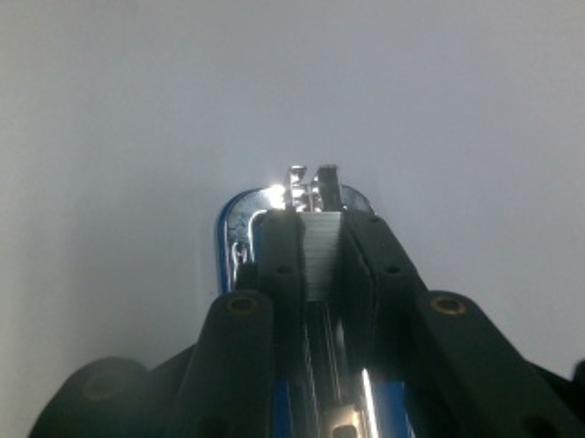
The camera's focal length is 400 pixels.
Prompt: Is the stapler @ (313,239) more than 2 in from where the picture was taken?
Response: yes

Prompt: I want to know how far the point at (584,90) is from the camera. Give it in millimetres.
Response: approximately 191 mm

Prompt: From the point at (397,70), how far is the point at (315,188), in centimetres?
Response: approximately 11.3 cm

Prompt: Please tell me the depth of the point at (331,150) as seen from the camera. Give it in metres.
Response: approximately 0.163 m

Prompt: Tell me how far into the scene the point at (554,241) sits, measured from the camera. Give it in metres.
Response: approximately 0.163 m

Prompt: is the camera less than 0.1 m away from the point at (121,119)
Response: no

